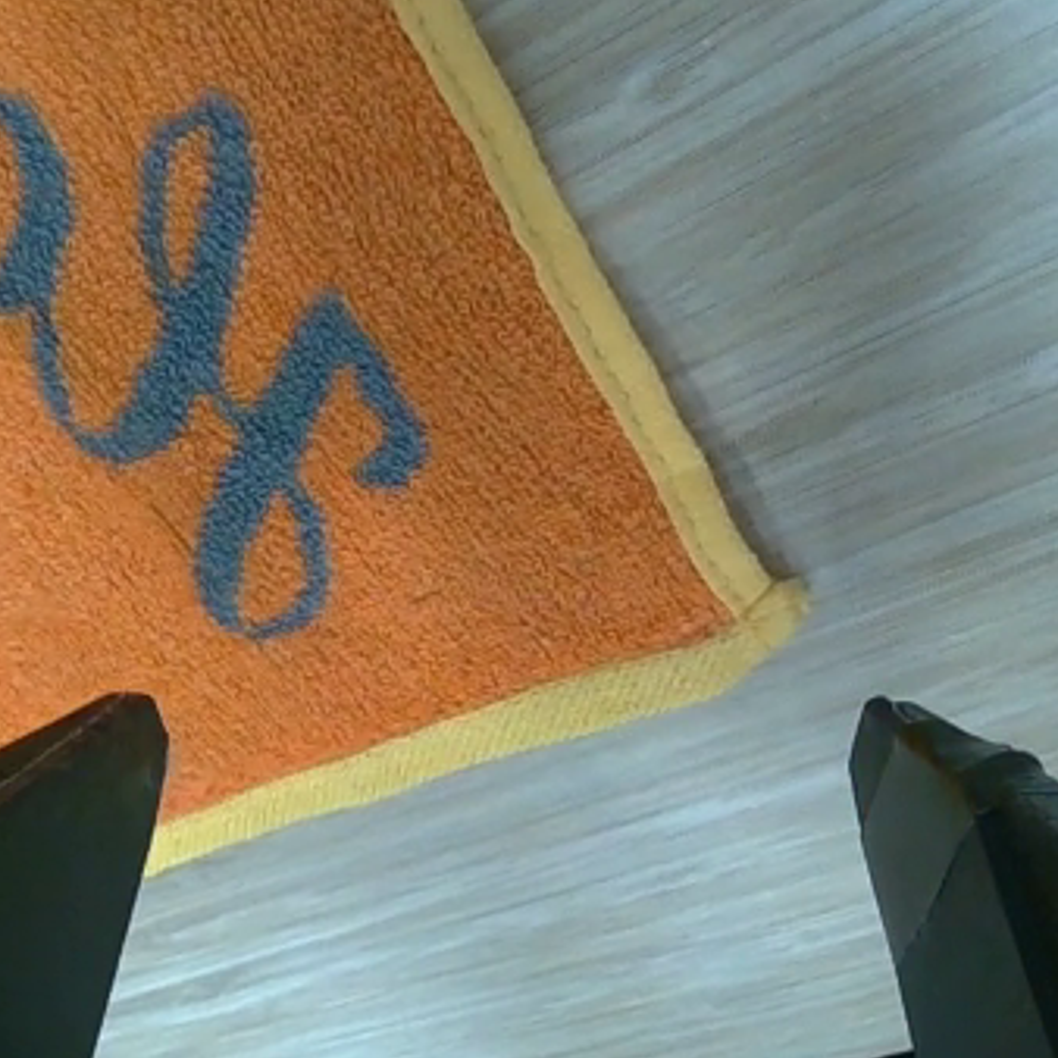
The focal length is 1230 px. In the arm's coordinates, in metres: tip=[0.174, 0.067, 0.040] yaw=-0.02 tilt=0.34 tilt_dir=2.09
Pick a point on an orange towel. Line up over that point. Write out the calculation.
Orange towel: pixel (64, 292)
Going straight down, the gripper lands at: (542, 587)
Error right in the picture ≈ -0.063 m
Error up in the picture ≈ 0.040 m
Picture right, in the arm's axes = (cos(yaw), sin(yaw)) = (cos(-0.02), sin(-0.02)) = (1.000, -0.020)
Picture up, in the arm's axes = (-sin(yaw), cos(yaw)) = (0.020, 1.000)
Move = error right · picture right + error up · picture up = -0.063 · (1.000, -0.020) + 0.040 · (0.020, 1.000) = (-0.062, 0.041) m
New position = tip + move = (0.174, 0.067) + (-0.062, 0.041) = (0.112, 0.108) m
Distance to move = √((-0.062)² + 0.041²) = 0.074 m
Lined up before moving (within 0.02 m)? 0.074 ≥ 0.02, so no
